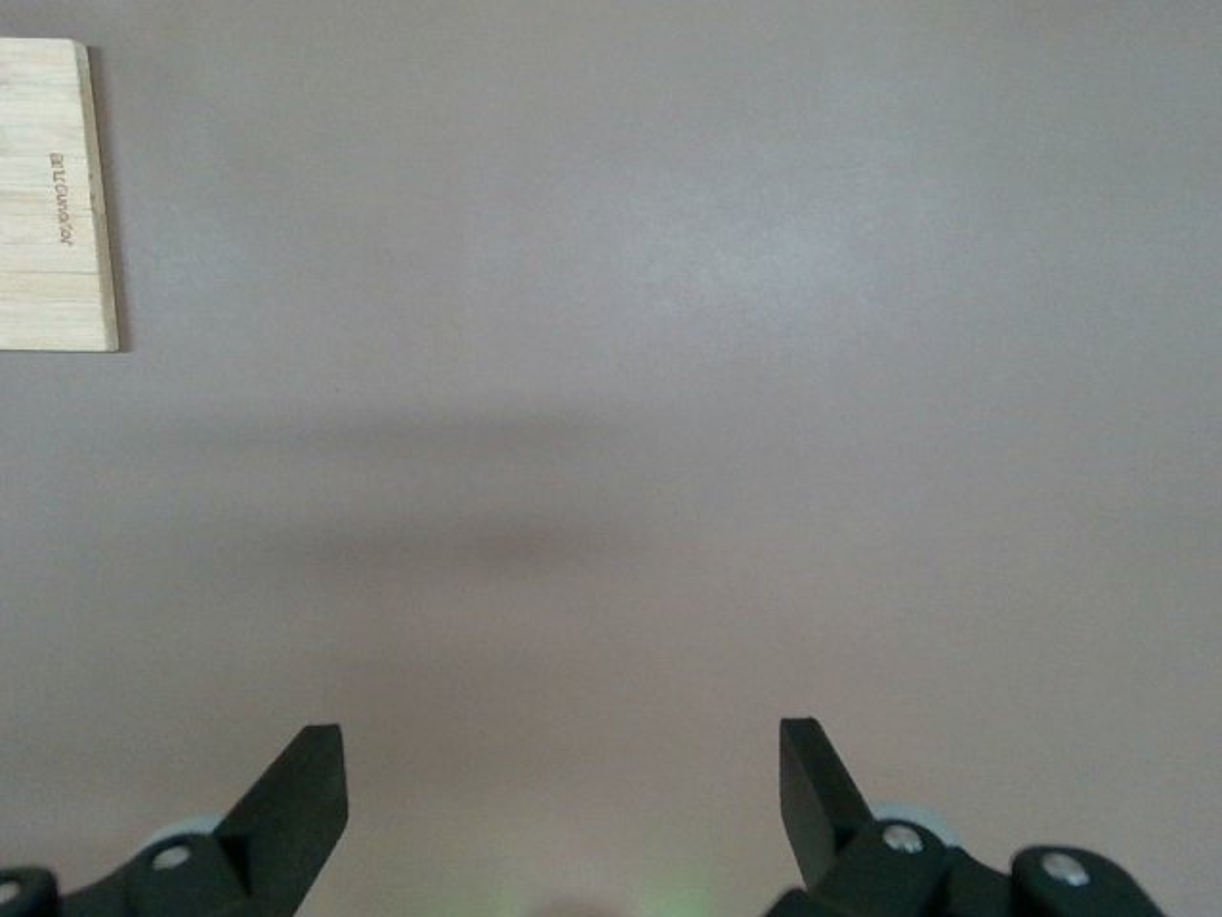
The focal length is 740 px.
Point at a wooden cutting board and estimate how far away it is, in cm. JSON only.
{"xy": [58, 291], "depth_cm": 59.7}
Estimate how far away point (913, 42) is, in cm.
56.6
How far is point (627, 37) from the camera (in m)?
0.569
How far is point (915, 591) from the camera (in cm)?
64.6
